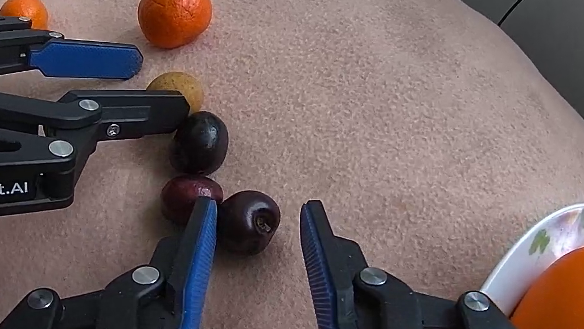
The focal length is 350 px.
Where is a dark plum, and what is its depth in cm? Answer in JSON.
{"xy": [200, 142], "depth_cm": 14.1}
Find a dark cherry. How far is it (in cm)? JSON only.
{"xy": [250, 214], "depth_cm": 12.3}
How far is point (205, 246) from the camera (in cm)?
9.5
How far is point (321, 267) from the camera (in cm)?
8.7
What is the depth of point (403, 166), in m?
0.151
